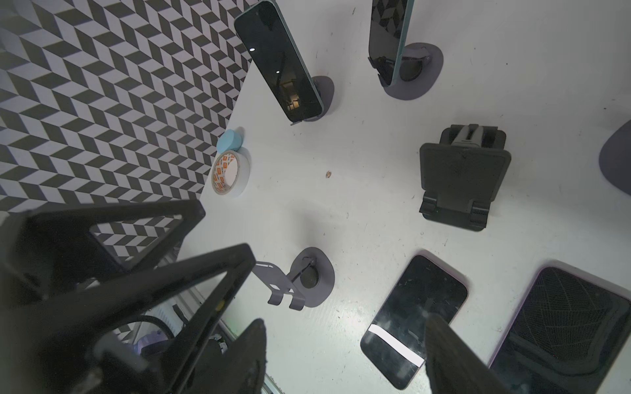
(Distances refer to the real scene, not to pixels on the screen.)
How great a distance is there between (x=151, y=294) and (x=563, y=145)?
14.23 inches

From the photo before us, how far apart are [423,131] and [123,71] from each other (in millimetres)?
522

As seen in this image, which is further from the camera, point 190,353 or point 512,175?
point 512,175

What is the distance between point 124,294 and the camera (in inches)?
3.26

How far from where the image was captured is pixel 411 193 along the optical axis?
0.30 metres

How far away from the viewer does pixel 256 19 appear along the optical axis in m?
0.28

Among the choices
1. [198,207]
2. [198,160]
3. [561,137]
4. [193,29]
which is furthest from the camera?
[198,160]

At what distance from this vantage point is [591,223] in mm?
216

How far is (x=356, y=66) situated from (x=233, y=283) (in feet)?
1.24

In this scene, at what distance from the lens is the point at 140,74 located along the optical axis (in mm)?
409

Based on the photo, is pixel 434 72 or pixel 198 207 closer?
pixel 198 207

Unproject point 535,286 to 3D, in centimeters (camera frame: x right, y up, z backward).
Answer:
(19.8, -7.3, -22.3)

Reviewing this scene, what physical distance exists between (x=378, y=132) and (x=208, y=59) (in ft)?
1.45

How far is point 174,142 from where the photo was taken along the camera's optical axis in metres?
0.50

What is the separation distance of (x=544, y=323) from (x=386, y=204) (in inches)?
7.83

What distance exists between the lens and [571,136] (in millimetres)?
233

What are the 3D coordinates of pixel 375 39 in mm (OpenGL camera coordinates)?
(46, 201, -279)

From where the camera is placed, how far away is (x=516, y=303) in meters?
0.23

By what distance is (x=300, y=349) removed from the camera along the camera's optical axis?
1.107 ft

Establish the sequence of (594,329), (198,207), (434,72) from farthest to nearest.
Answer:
(434,72) > (594,329) > (198,207)

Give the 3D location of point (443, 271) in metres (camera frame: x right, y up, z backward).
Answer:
(0.124, -0.070, -0.265)

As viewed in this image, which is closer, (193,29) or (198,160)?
(193,29)

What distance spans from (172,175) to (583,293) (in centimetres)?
71.8
